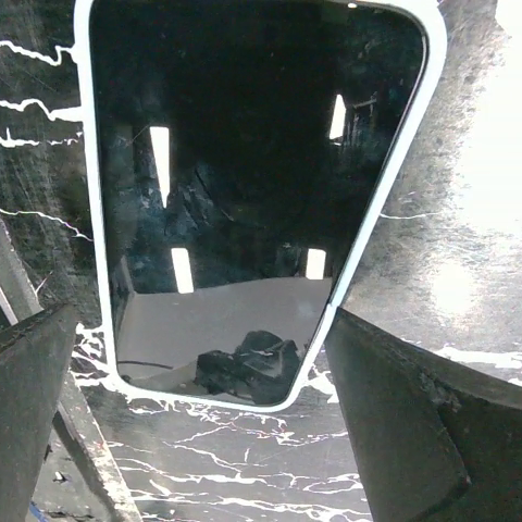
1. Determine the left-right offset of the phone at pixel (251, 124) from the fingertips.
1.4 centimeters to the right.
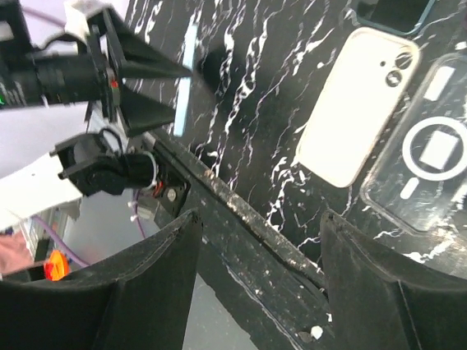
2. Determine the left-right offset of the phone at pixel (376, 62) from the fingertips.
11.2 centimeters to the right.
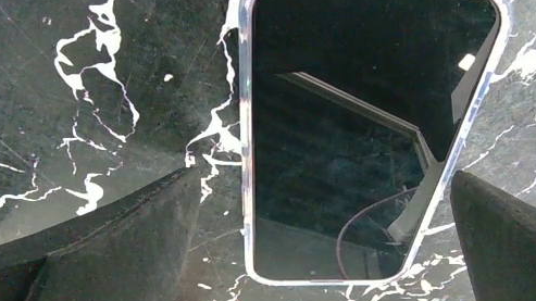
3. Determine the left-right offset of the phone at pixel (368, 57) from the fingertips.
1.3 centimeters to the right.
